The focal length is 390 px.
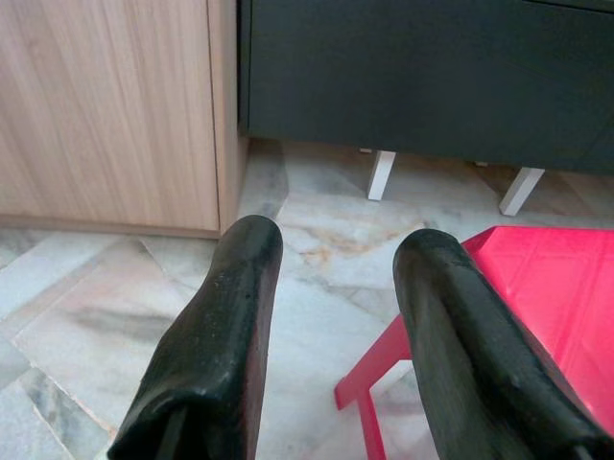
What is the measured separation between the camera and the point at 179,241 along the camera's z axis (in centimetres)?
89.2

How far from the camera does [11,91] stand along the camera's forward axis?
1.969 feet

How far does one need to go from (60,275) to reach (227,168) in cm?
41.9

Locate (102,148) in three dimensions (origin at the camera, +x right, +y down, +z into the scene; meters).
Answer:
(-0.361, -0.137, 0.671)

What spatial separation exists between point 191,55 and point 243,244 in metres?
0.562

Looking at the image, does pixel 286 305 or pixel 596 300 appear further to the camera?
pixel 286 305

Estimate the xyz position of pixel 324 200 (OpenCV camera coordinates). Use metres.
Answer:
(0.037, -0.074, 1.085)

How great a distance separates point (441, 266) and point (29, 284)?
2.997 ft

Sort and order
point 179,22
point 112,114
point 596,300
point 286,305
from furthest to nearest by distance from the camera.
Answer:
point 286,305
point 112,114
point 179,22
point 596,300

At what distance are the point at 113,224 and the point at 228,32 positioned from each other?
1.472 feet

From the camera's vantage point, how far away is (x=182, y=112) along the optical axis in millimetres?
626

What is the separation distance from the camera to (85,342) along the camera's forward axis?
703 mm

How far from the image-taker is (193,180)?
72.0cm

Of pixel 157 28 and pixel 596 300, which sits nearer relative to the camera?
pixel 596 300

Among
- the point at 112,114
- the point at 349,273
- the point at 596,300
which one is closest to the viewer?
the point at 596,300

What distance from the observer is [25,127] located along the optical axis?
2.112ft

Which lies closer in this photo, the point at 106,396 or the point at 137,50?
the point at 137,50

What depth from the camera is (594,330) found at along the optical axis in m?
0.295

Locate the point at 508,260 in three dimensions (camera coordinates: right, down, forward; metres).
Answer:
(0.175, 0.029, 0.345)

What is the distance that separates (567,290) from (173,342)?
0.353 meters

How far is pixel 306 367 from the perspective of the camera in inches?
28.50

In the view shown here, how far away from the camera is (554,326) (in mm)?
294

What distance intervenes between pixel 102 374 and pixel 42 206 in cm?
35.3
